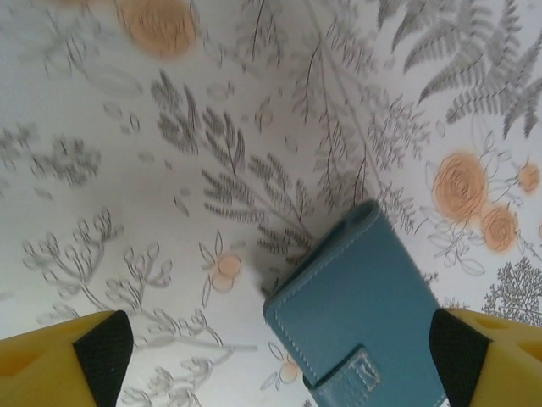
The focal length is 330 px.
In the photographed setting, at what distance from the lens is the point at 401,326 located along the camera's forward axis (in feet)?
0.489

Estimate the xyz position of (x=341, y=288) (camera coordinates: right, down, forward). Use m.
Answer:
(0.028, 0.035, 0.136)

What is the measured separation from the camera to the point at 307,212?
0.157 meters

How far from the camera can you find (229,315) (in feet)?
0.482

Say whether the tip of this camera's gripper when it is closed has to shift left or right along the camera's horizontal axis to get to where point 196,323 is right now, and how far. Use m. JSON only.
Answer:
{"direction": "left", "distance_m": 0.035}

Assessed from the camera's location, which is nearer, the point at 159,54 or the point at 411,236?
the point at 159,54

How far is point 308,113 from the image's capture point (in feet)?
0.509

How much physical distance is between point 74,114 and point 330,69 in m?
0.113

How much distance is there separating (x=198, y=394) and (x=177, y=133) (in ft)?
0.372

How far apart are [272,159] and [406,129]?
7.7 cm

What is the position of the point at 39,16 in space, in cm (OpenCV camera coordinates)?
(-8.5, -6.8, 11.9)

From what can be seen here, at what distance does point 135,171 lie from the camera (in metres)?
0.132

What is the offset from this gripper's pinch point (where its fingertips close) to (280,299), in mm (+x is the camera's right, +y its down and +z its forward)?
(1, 2, 33)

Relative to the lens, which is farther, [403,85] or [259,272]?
[403,85]

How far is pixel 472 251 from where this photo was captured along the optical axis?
19.4cm

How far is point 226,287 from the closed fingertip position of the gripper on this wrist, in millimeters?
57

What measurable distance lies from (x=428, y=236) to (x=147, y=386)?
0.514 ft

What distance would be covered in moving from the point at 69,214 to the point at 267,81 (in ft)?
0.321

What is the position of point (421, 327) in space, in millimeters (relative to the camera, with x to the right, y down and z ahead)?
(69, 58, 154)

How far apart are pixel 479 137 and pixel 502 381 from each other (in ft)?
0.541

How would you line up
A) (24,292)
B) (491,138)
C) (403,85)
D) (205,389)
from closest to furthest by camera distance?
(24,292), (205,389), (403,85), (491,138)

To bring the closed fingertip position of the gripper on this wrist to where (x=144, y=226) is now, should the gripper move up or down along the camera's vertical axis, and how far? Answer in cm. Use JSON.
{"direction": "up", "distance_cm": 2.5}

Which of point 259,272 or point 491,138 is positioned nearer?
point 259,272

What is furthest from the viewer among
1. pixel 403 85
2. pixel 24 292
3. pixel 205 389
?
pixel 403 85

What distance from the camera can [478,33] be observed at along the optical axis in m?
0.188

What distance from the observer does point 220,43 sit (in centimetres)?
14.0

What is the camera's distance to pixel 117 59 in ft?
0.418
